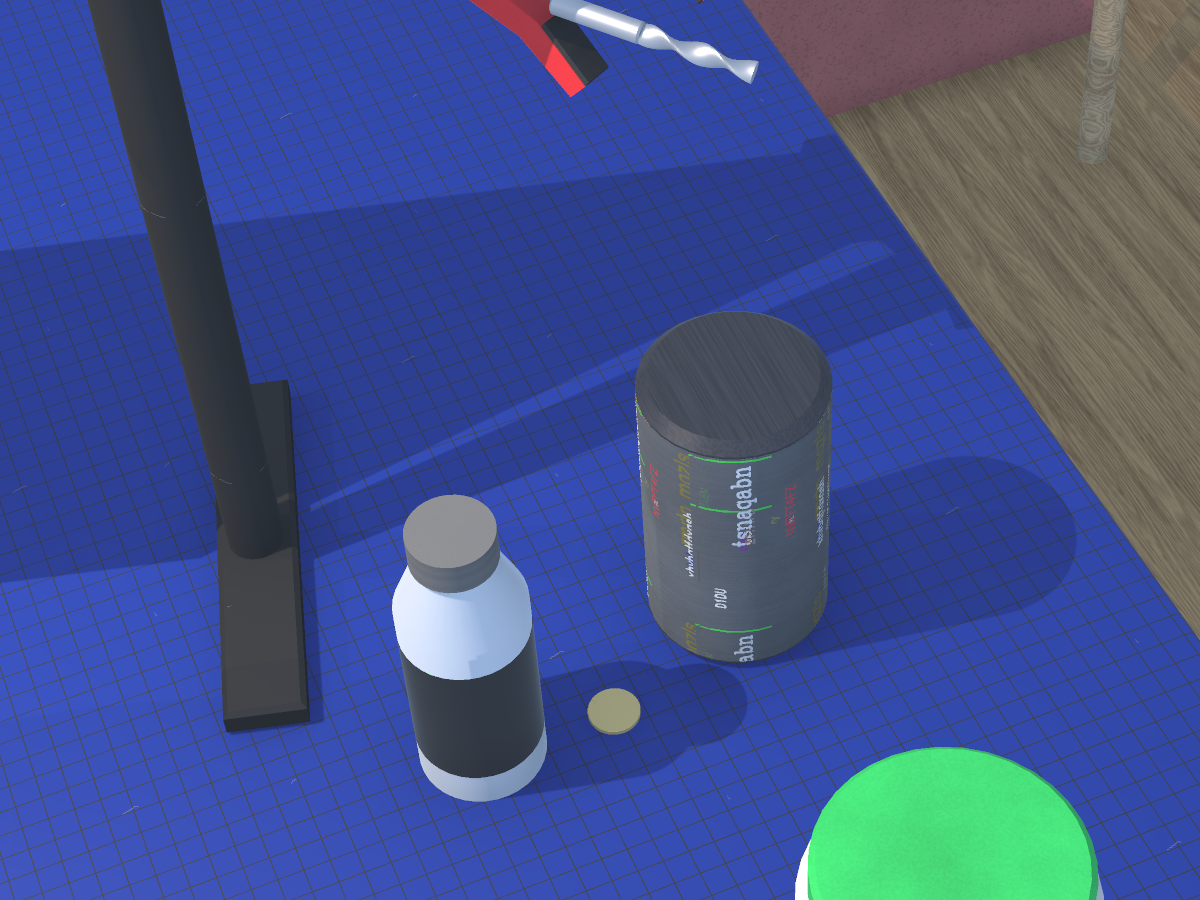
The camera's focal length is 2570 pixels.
the coin - width - 1.9 cm.
width of the can - 6.4 cm.
the bottle width estimate - 4.4 cm.
distance from the drill bit located at <649, 36> to the coin located at <614, 711> - 24.2 cm.
